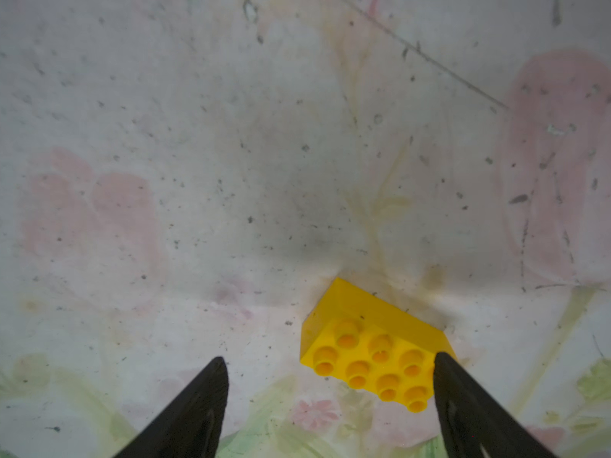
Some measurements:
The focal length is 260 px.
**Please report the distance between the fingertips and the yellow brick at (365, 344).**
Distance from the fingertips to the yellow brick at (365, 344): 18 mm.

